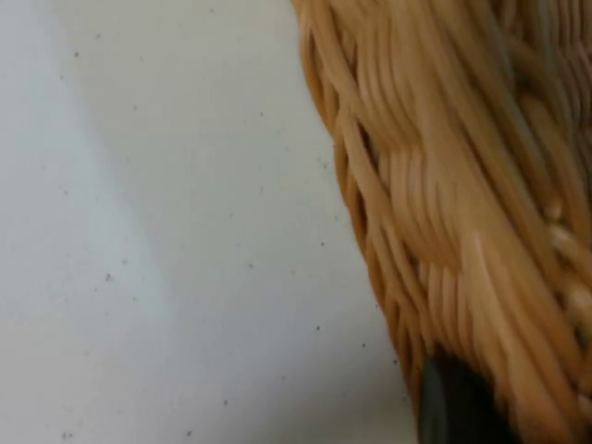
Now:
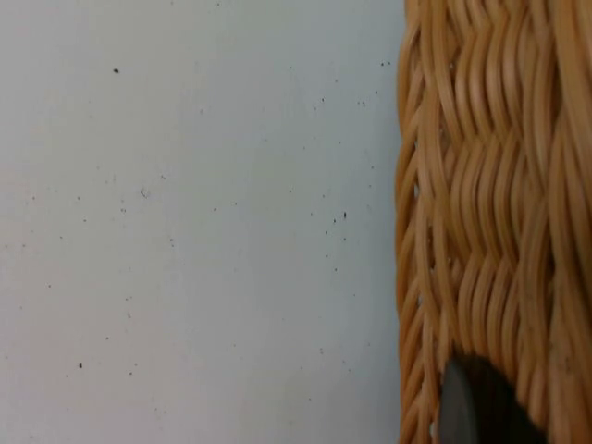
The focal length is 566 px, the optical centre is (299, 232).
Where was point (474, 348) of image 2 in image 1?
on the gripper
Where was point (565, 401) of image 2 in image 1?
on the gripper
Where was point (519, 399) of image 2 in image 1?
on the gripper
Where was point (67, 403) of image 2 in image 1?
out of view
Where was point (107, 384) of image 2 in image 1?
out of view
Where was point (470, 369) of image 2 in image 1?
on the gripper
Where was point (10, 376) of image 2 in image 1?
out of view
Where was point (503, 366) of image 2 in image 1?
on the gripper
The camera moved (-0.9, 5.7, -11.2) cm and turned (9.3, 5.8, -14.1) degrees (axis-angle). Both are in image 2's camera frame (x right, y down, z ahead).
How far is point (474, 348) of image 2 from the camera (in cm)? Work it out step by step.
Same point in image 1: it moves with the camera, so can't triangulate
Depth by eye ≈ 11.9 cm
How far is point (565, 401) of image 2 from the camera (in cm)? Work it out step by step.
Same point in image 1: it moves with the camera, so can't triangulate
Depth by eye ≈ 9.4 cm
